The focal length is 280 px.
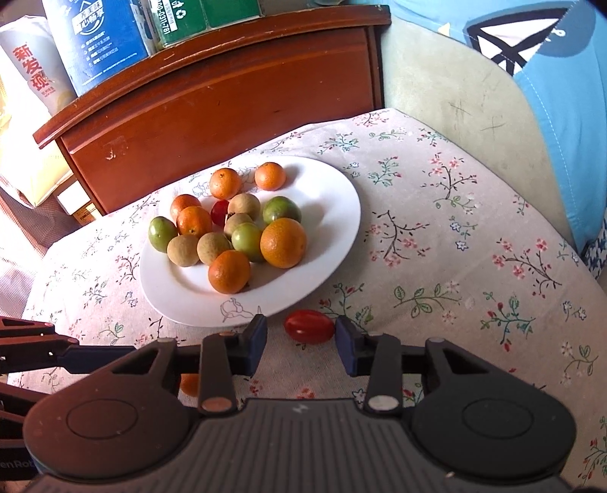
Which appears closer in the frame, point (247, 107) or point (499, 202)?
point (499, 202)

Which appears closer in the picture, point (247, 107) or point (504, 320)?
point (504, 320)

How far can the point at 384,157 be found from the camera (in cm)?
27.2

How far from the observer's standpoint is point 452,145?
0.252m

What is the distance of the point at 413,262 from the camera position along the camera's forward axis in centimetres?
18.2

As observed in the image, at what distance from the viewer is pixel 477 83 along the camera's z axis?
185mm

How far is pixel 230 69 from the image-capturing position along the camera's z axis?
0.900ft

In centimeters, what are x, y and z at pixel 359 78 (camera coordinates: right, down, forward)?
(8.1, -23.9, 32.4)

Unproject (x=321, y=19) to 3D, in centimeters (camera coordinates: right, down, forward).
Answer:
(2.5, -27.2, 24.2)

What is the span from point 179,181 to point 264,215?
0.190m

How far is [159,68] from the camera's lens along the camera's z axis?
0.769 feet

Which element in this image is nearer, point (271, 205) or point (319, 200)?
point (271, 205)

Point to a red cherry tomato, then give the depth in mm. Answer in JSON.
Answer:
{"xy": [309, 326], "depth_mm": 159}

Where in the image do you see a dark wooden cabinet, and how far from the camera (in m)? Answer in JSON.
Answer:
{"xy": [228, 99], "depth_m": 0.301}

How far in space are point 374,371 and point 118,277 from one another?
0.882ft

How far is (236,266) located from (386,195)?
0.140 meters

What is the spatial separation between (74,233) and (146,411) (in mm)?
424

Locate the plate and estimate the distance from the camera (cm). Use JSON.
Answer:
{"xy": [342, 212], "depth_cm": 22.0}

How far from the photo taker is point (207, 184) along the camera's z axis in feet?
0.972

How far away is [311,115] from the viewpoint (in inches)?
13.69
